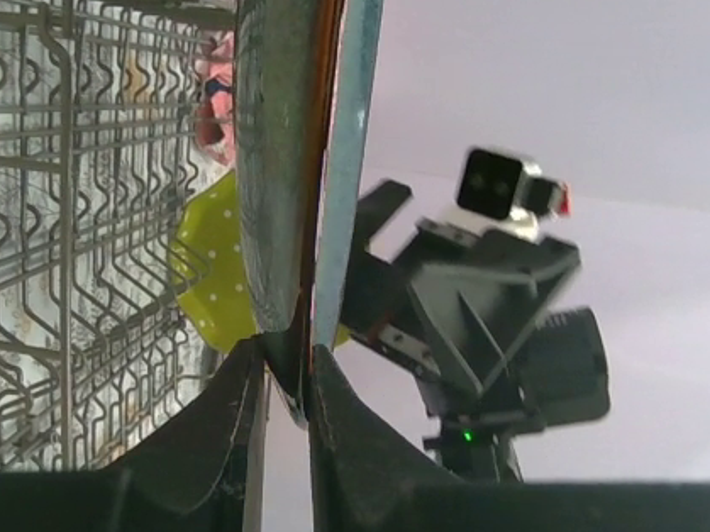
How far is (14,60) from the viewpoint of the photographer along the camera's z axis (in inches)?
13.68

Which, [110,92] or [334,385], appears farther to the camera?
[110,92]

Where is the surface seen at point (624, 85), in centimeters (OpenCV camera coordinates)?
(30.3, -20.4, 78.3)

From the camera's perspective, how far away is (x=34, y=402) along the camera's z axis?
0.416 metres

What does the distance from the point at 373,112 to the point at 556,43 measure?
0.857ft

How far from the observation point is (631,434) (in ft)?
3.071

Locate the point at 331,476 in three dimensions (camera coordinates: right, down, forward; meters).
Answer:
(-0.003, 0.024, 0.077)

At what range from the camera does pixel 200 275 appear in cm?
62.1

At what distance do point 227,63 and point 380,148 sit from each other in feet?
1.369

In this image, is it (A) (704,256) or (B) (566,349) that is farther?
(A) (704,256)

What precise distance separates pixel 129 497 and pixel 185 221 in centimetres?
59.8

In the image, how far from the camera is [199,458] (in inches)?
3.12

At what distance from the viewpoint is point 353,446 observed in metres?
0.086

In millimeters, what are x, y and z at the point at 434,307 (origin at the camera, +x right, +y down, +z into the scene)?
(36, 19, 306)

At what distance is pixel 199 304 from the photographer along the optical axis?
0.627 metres

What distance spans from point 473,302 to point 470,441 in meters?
0.144

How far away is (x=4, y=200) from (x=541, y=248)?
0.299m

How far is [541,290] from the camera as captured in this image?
1.158ft

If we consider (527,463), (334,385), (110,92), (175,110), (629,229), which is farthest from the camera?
(629,229)

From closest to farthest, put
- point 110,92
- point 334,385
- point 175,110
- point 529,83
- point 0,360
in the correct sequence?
1. point 334,385
2. point 0,360
3. point 110,92
4. point 175,110
5. point 529,83

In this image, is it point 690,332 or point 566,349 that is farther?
point 690,332

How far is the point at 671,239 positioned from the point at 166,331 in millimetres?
732

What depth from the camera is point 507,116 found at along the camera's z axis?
0.869m
